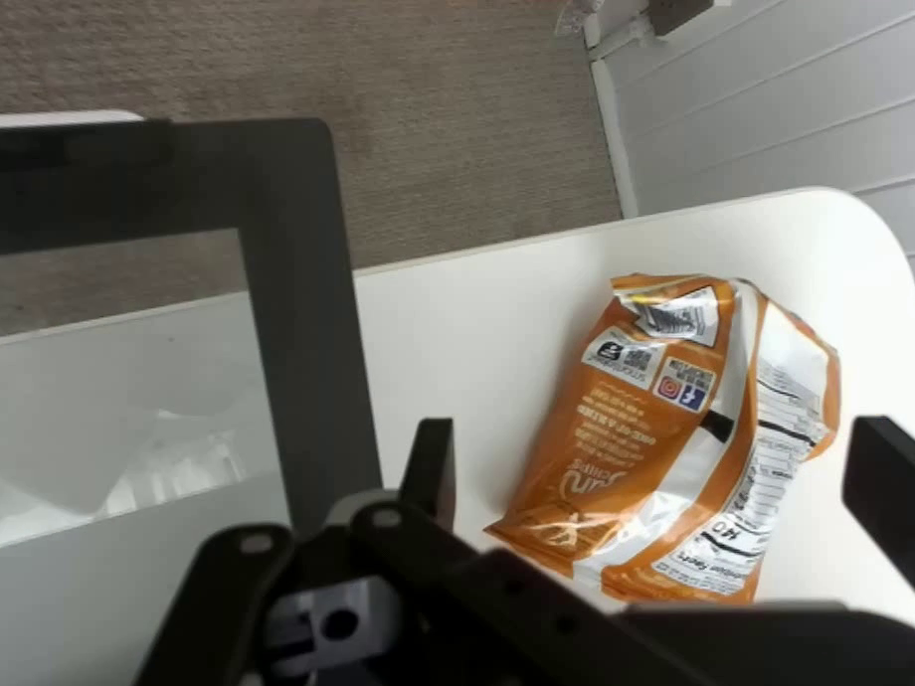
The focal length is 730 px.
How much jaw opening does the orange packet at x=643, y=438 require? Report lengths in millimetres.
96 mm

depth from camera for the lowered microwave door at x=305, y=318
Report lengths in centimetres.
19.2 cm

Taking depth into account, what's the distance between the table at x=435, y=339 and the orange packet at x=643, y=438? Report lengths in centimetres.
8.9 cm

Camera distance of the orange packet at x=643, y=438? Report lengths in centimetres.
28.2 cm

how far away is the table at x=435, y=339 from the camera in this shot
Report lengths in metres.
0.270 m

